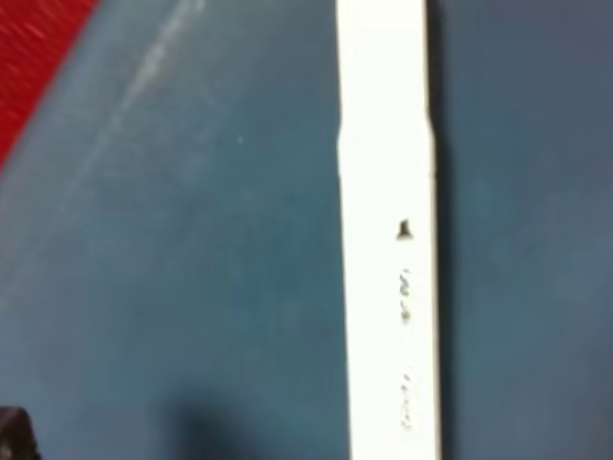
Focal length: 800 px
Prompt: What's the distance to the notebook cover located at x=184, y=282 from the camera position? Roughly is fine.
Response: Relative to the camera, the notebook cover located at x=184, y=282 sits at a depth of 15 cm.

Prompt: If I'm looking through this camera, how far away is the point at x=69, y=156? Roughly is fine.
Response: The photo places the point at x=69, y=156 at a depth of 15 cm.

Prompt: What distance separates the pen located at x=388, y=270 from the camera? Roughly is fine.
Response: The pen located at x=388, y=270 sits 13 cm from the camera.

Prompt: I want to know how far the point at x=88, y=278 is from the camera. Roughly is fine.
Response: The camera sees the point at x=88, y=278 at a depth of 15 cm.

